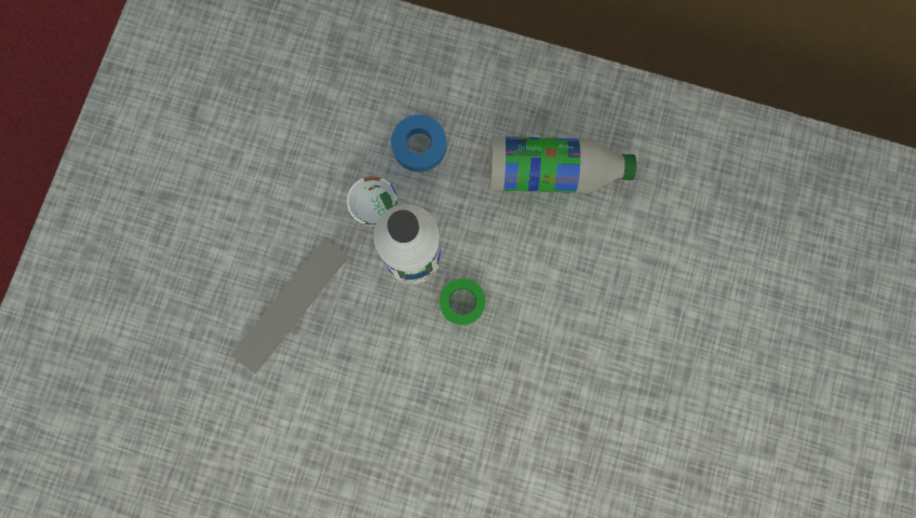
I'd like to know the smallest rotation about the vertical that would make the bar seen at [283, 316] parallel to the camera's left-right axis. 53 degrees
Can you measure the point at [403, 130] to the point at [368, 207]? 10 cm
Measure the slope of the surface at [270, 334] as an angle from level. 0 degrees
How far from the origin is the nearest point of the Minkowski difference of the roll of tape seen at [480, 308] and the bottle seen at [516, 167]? 11 cm
